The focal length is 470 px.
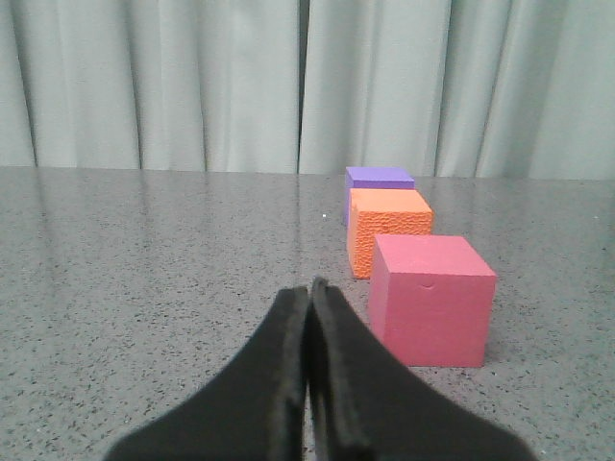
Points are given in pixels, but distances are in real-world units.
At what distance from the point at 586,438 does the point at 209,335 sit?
21.3 cm

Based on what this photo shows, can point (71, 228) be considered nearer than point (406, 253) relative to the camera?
No

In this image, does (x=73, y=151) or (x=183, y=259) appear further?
(x=73, y=151)

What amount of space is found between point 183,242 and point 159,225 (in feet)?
0.19

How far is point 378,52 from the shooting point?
2.166 ft

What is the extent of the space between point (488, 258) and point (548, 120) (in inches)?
14.58

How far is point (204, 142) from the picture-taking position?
2.299 ft

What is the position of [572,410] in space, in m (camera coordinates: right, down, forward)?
(0.139, 0.105, 0.252)

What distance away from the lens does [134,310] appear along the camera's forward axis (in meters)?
0.33

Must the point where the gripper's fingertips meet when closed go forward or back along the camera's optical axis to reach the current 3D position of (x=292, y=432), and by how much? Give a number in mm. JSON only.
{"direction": "back", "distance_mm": 58}

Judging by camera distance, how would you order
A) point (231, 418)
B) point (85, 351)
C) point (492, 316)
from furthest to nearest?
1. point (492, 316)
2. point (85, 351)
3. point (231, 418)

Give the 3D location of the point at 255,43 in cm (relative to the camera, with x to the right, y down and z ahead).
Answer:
(-7.3, -23.1, 65.6)

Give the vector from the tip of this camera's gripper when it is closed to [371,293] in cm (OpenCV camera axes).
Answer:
(4.3, 2.3, 20.4)

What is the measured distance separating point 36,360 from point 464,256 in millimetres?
257

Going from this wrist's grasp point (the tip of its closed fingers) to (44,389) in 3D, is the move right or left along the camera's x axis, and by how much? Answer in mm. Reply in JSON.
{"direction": "left", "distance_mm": 138}

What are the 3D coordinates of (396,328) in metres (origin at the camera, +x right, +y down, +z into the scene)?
(0.051, 0.068, 0.276)

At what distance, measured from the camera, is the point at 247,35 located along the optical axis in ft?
2.14

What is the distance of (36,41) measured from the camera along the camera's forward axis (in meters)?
0.65

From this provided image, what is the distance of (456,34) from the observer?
2.173 feet

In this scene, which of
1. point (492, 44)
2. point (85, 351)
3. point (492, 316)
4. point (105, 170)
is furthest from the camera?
point (105, 170)

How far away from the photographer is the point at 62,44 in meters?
0.64

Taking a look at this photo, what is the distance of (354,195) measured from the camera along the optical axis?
409 mm

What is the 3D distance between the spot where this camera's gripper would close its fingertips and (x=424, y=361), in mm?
189

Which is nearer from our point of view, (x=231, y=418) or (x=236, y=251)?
(x=231, y=418)

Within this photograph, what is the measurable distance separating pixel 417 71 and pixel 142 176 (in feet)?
1.35

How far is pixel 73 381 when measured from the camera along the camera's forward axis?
0.848ft

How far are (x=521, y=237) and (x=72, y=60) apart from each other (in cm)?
60.4
